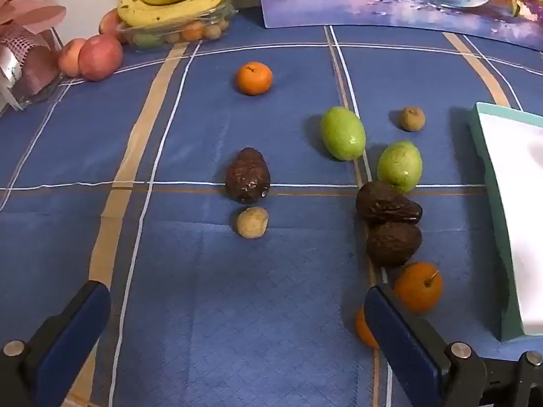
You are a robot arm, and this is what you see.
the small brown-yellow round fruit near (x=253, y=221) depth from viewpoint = 226 mm.
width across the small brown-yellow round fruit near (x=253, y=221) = 23 mm.
